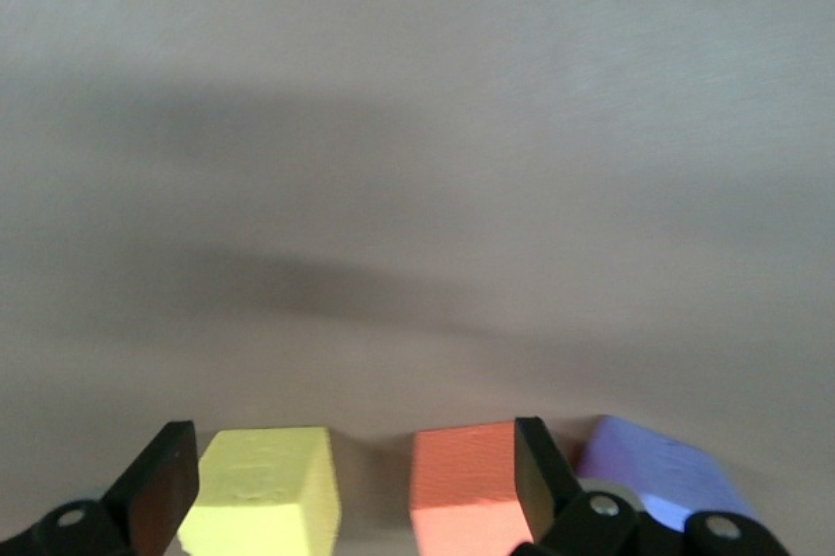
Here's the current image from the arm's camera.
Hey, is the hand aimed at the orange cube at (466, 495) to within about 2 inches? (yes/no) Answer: no
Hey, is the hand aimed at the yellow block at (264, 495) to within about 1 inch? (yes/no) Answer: no
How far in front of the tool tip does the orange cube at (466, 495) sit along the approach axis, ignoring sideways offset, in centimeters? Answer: about 7.2 centimeters
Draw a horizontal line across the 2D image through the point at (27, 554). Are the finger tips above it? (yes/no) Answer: yes
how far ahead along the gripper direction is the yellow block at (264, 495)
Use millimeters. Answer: about 81 millimeters
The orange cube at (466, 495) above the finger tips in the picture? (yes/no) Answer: no
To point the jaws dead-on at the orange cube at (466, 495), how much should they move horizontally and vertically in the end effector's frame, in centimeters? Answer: right 4.5 centimeters and down 7.0 centimeters
